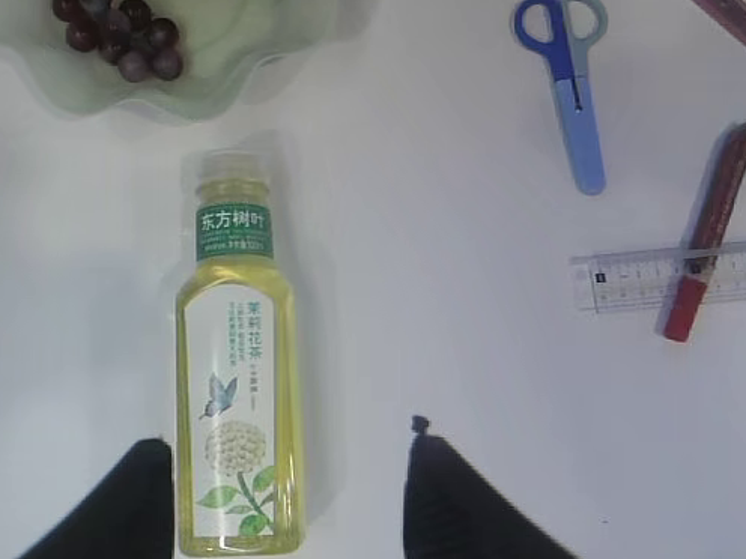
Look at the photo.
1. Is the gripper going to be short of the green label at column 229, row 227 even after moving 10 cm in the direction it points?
Yes.
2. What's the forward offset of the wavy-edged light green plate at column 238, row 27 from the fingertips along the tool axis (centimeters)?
37.9 cm.
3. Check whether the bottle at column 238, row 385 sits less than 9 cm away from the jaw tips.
No.
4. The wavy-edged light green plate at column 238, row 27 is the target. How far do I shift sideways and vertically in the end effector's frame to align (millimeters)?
Left 27 mm; up 64 mm.
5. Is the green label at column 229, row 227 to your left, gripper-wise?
Yes.
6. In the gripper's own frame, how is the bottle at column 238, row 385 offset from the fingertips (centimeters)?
Left 2.1 cm; down 9.4 cm; forward 21.5 cm.
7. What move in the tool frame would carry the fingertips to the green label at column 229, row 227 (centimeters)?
Left 2.8 cm; down 3.0 cm; forward 26.7 cm.
